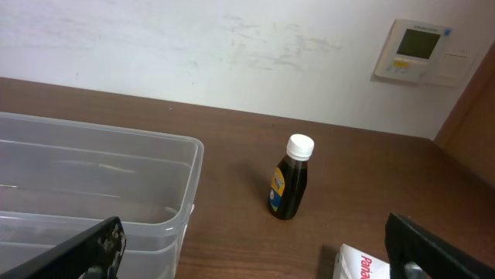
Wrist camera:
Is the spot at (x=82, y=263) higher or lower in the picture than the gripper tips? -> lower
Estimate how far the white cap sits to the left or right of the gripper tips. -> 6.5 centimetres to the right
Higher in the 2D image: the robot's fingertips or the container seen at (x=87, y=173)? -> the container seen at (x=87, y=173)
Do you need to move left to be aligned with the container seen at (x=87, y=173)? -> yes
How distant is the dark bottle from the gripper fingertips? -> 22.1 centimetres
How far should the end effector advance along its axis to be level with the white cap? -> 19.4 centimetres
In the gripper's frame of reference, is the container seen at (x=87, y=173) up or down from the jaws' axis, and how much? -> 8.9 centimetres down
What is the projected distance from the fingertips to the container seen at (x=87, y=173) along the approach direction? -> 17.9 centimetres
